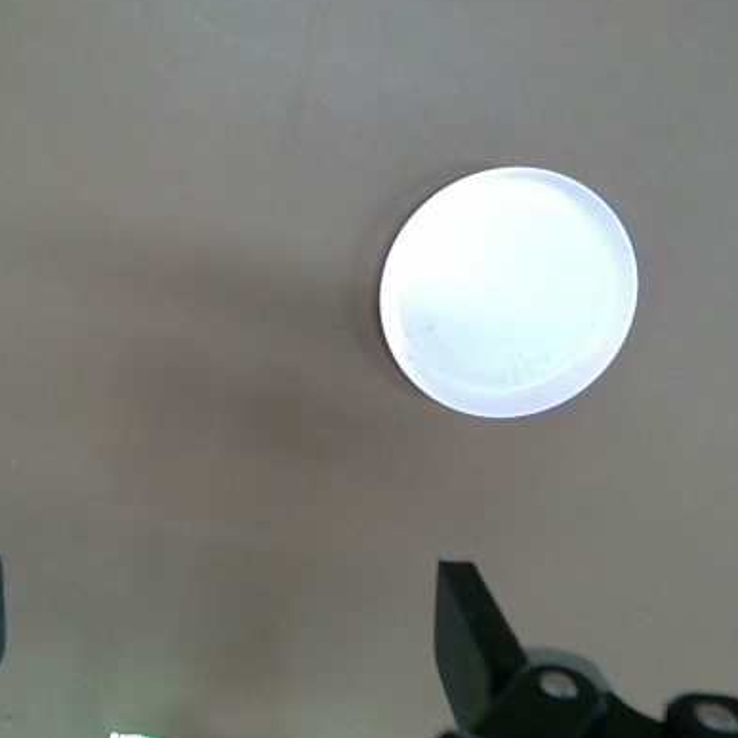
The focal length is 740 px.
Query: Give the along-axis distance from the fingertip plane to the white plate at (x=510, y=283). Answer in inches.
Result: 15.2 inches
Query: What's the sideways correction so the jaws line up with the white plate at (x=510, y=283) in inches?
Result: Right 7.4 inches
